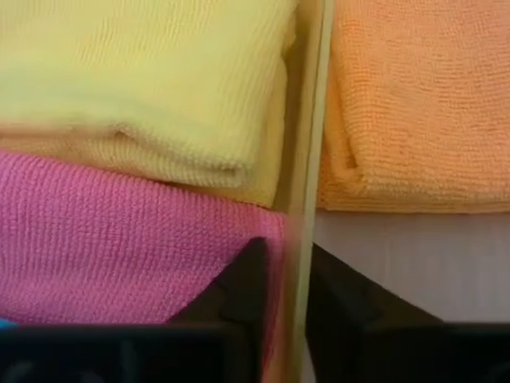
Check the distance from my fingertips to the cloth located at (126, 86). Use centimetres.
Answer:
7.3 centimeters
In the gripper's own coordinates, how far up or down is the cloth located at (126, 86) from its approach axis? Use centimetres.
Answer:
5.0 centimeters up
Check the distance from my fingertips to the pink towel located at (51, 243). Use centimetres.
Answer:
6.9 centimeters
